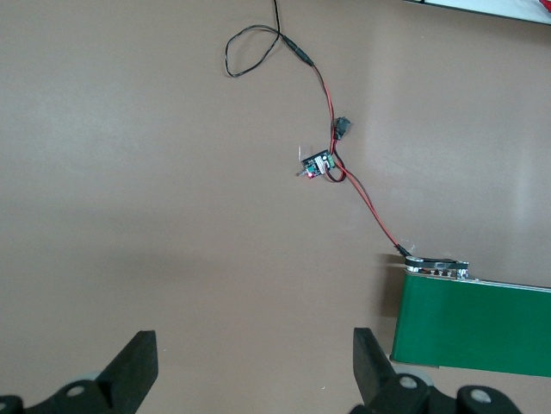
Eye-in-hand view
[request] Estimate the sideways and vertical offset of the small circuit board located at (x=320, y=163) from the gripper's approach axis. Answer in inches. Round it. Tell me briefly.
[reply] It's 3 inches to the right and 4 inches up.
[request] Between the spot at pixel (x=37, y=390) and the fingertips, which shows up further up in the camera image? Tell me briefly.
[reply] The fingertips are further up in the camera image.
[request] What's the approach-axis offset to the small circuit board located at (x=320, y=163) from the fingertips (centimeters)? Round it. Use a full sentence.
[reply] Depth-wise, along the approach, the small circuit board located at (x=320, y=163) lies in front of the fingers by 43 centimeters.
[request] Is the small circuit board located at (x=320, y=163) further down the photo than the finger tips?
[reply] No.
